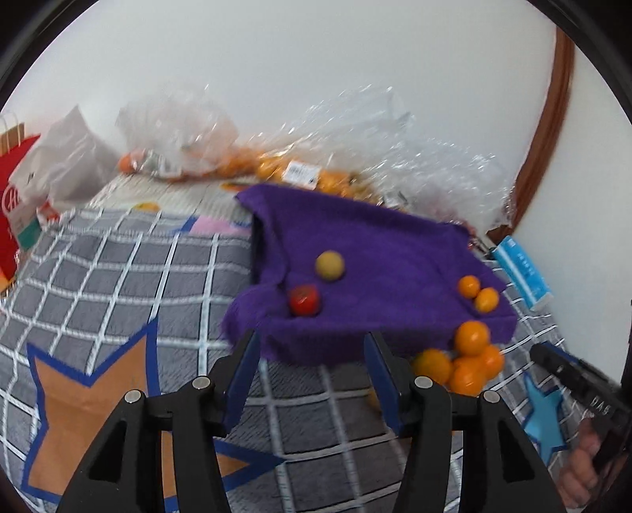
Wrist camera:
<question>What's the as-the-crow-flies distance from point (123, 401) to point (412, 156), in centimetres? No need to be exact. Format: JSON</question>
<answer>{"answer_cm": 47}</answer>
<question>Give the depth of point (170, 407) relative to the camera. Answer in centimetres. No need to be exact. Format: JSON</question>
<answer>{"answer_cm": 6}</answer>
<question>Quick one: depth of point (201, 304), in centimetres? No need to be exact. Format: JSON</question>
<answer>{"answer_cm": 17}</answer>
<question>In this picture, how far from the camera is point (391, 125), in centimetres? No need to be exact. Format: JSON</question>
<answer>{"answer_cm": 39}</answer>
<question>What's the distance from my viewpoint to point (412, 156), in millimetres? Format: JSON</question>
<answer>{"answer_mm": 366}</answer>
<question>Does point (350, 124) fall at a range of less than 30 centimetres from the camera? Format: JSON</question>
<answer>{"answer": false}</answer>
